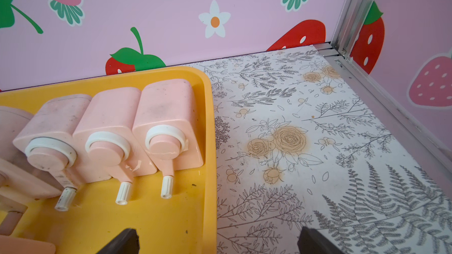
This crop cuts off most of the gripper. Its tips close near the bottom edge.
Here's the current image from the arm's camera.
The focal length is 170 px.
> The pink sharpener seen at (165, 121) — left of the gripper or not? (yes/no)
yes
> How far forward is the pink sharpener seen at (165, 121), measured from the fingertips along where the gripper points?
Approx. 3.0 inches.
